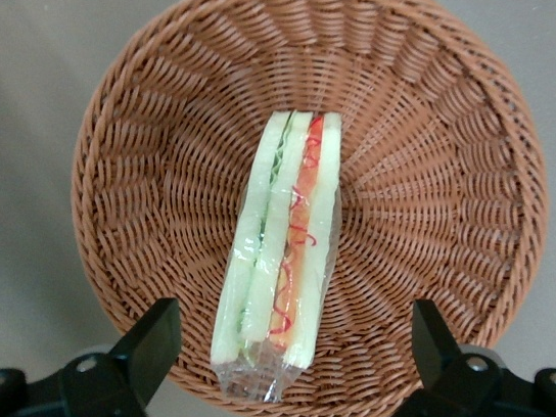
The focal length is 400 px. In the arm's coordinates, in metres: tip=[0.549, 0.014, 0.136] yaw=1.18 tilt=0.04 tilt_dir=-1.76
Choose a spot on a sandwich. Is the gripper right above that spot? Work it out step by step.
Sandwich: pixel (285, 244)
Where the gripper would land: (306, 271)
Error right in the image ≈ -0.011 m
Error up in the image ≈ 0.011 m
Image right, in the arm's axes = (cos(yaw), sin(yaw)) = (cos(1.18), sin(1.18)) = (0.381, 0.925)
Image up, in the arm's axes = (-sin(yaw), cos(yaw)) = (-0.925, 0.381)
Move = error right × image right + error up × image up = -0.011 × (0.381, 0.925) + 0.011 × (-0.925, 0.381) = (-0.014, -0.006) m
Goal = tip + move = (0.549, 0.014) + (-0.014, -0.006) = (0.535, 0.008) m
Distance to move = √((-0.014)² + (-0.006)²) = 0.015 m
Lined up (within 0.02 m)? 0.015 < 0.02, so yes
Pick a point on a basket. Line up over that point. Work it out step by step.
Basket: pixel (438, 132)
Where the gripper would land: (306, 271)
Error right in the image ≈ 0.085 m
Error up in the image ≈ 0.062 m
Image right, in the arm's axes = (cos(yaw), sin(yaw)) = (cos(1.18), sin(1.18)) = (0.381, 0.925)
Image up, in the arm's axes = (-sin(yaw), cos(yaw)) = (-0.925, 0.381)
Move = error right × image right + error up × image up = 0.085 × (0.381, 0.925) + 0.062 × (-0.925, 0.381) = (-0.025, 0.102) m
Goal = tip + move = (0.549, 0.014) + (-0.025, 0.102) = (0.524, 0.116) m
Distance to move = √((-0.025)² + 0.102²) = 0.105 m
Already lined up (within 0.02 m)? 0.105 ≥ 0.02, so no
